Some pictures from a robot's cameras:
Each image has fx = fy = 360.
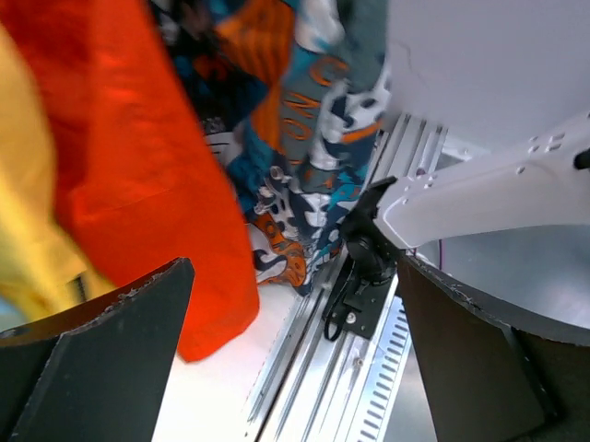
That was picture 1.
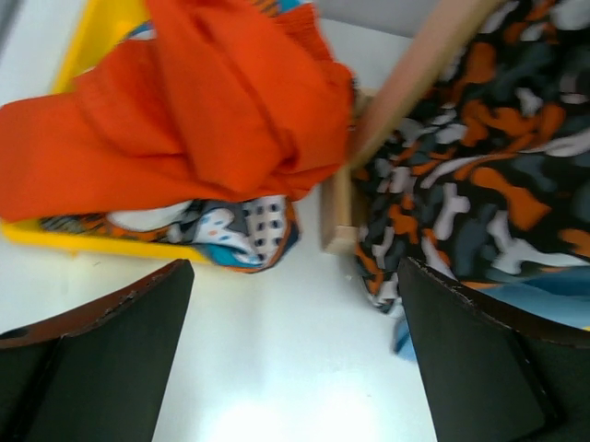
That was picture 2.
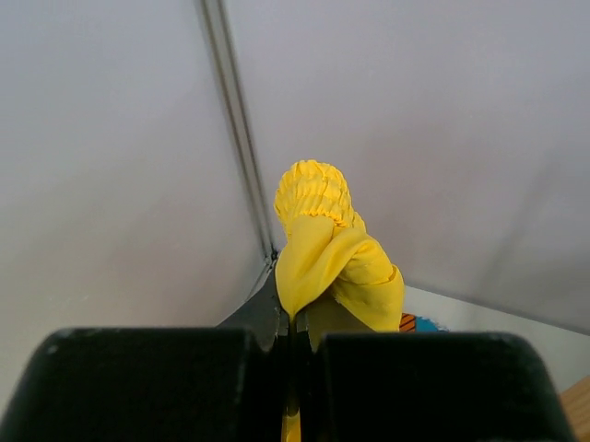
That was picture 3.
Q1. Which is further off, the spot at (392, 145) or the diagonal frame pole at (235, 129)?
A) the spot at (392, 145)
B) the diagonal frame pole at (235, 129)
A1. B

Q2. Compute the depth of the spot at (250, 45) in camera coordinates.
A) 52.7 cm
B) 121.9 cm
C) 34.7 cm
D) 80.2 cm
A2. A

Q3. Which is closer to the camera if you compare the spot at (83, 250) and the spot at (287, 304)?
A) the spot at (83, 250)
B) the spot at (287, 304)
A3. B

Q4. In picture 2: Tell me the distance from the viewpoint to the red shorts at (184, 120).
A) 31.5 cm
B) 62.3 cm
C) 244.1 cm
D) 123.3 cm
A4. A

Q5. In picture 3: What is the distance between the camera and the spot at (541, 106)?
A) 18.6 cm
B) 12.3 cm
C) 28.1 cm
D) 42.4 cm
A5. D

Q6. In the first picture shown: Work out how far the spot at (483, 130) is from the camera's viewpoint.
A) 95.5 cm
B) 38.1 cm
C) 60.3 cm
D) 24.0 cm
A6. C

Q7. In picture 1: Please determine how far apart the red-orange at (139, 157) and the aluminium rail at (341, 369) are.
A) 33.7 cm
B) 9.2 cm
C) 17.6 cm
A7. A

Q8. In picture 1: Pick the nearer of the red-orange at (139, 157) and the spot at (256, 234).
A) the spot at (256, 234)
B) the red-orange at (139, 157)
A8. B

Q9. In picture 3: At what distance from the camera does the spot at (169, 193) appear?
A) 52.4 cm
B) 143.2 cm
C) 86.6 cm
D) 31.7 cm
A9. A

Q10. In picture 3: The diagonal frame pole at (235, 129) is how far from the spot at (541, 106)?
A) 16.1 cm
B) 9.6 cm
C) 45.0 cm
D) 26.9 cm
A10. C

